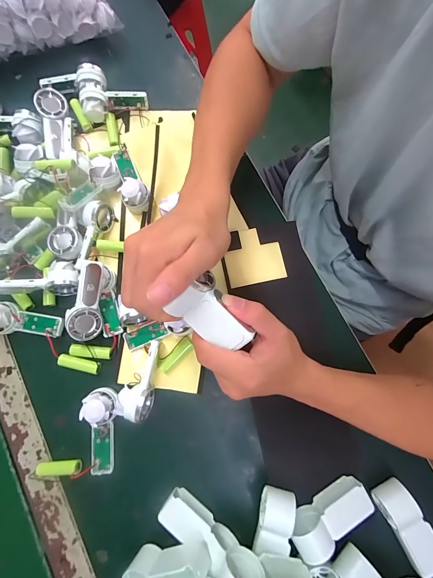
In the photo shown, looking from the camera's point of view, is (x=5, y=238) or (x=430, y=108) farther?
(x=5, y=238)

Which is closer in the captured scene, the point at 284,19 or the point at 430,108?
the point at 430,108

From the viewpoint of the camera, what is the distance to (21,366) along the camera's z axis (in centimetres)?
36.7

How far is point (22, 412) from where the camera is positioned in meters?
0.35

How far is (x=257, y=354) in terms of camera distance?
25.3 cm

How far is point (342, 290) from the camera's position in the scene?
1.555 feet

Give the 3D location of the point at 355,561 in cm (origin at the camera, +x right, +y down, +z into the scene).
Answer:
(14.3, 28.0, 29.4)

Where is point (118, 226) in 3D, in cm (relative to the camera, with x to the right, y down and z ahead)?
(-13.7, -8.7, 40.0)

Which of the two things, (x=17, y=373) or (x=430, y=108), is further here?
(x=17, y=373)

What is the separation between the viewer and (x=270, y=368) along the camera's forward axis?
249 mm

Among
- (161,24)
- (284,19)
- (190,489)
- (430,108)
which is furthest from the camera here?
(161,24)

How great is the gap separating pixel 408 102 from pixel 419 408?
28.2cm

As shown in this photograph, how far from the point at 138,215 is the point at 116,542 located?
0.40 meters

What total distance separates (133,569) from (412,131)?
486mm

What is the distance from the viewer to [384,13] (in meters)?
0.20

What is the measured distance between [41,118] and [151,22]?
248mm

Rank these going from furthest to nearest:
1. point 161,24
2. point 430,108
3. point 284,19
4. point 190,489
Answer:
point 161,24 > point 190,489 > point 284,19 > point 430,108

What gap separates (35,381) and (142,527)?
21.5 centimetres

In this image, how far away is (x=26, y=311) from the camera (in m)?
0.36

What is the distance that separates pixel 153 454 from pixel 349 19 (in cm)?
46.4

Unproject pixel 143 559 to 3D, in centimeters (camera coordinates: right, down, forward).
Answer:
(-7.7, 28.7, 30.4)

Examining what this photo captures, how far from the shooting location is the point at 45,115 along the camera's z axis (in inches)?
15.22

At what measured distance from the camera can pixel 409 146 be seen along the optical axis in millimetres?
243
